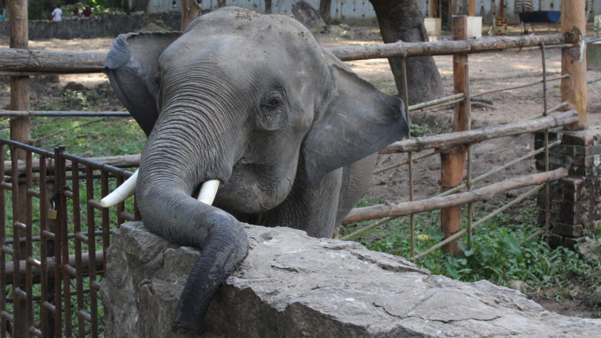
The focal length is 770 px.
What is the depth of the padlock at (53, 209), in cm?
322.7
